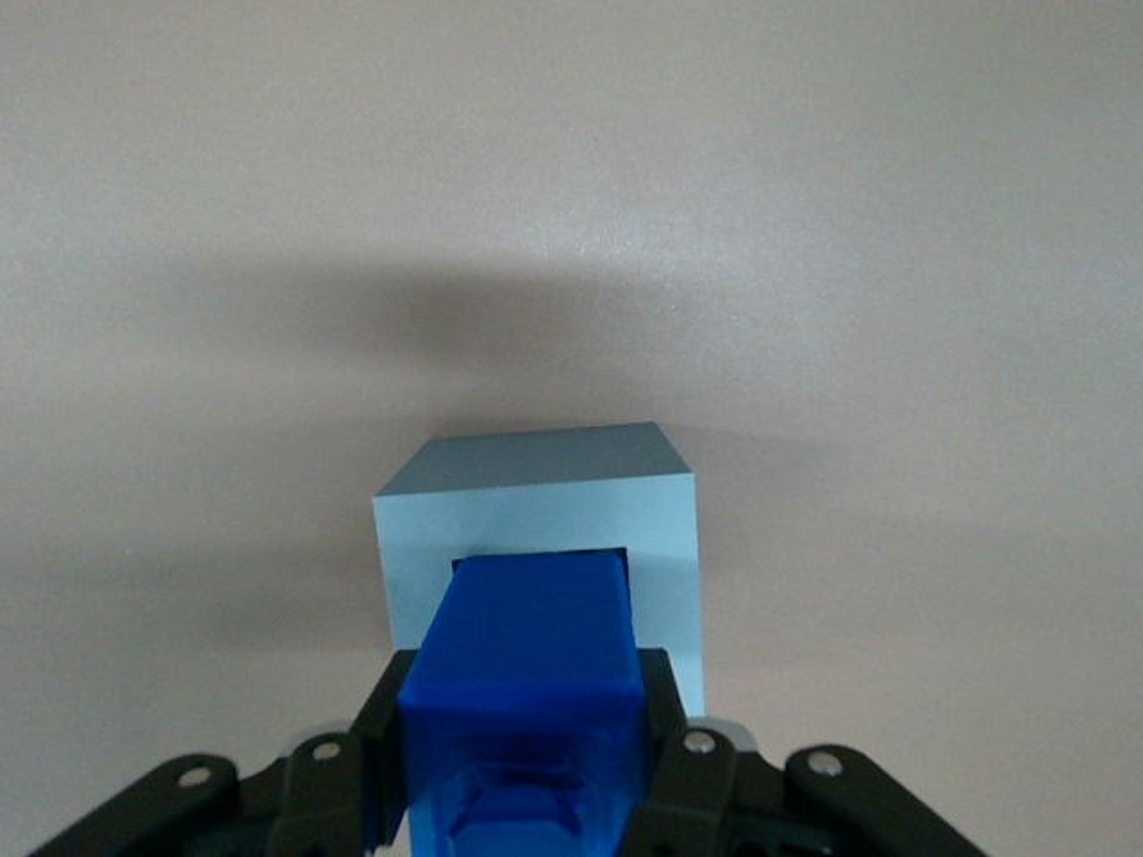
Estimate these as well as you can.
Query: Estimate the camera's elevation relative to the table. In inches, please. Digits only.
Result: 10.4
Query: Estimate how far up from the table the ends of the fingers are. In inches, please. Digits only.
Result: 4.7
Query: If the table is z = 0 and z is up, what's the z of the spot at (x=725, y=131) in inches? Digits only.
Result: 0.0
